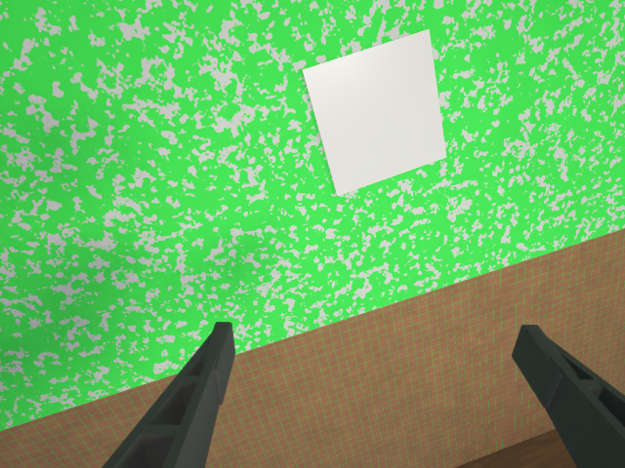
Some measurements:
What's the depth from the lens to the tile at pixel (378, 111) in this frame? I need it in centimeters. 29.8 centimeters
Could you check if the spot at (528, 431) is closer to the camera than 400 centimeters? yes
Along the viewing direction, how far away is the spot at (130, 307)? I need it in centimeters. 31.7 centimeters
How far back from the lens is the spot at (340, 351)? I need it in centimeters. 122.1 centimeters
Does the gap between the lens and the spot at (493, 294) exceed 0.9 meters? yes
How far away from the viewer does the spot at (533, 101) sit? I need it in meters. 0.327 meters
